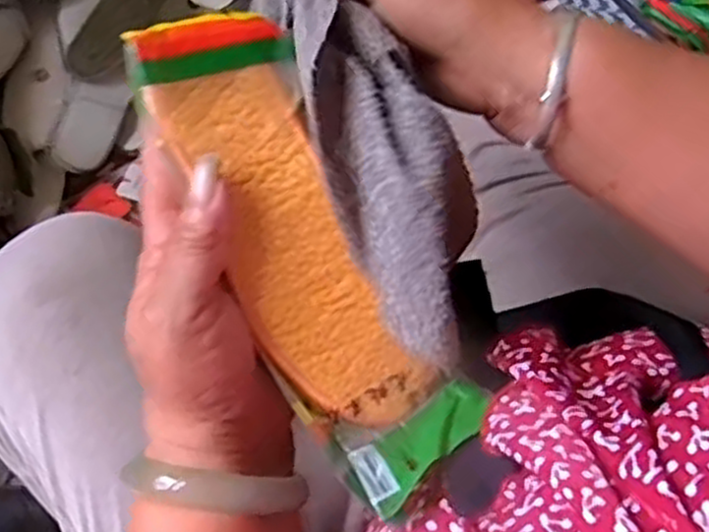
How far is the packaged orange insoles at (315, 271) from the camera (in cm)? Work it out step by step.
Endpoints: (161, 23), (418, 490)
Physical size ≈ 21.0 cm
Size in the image = √((418 − 161)² + (490 − 23)²) = 533 px
Focal length ≈ 790 px
Depth = focal length × physical size / size in the image = 790 × 21.0 / 533 = 31.1 cm
